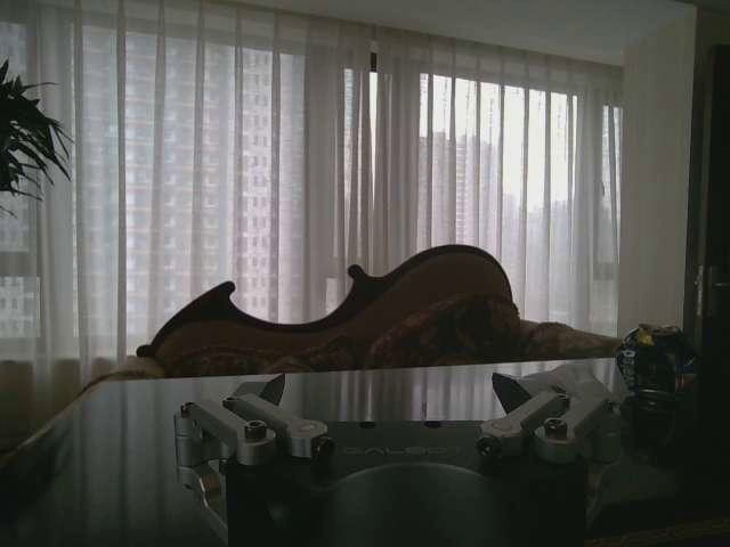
Operator: As seen in the photo, which lies farther from the camera: the surface at (x=387, y=136) or the surface at (x=453, y=271)?
Robot: The farther one is the surface at (x=387, y=136).
Operator: What's the extra depth of the surface at (x=48, y=408) beyond the surface at (x=398, y=350) (centimeters)? Round it.
Robot: Something like 45 cm.
Operator: How far away from the viewer does the surface at (x=399, y=89) sit (centimeters)? Round it.
Robot: Depth: 270 cm.
Operator: I want the depth gap: how far behind the surface at (x=23, y=42) is the surface at (x=440, y=139) (centimeters)? Round it.
Robot: Approximately 63 cm.
Operator: How long would a straight line from the surface at (x=398, y=350) to the surface at (x=23, y=42) be (centimeters)? Round it.
Robot: The distance is about 230 cm.
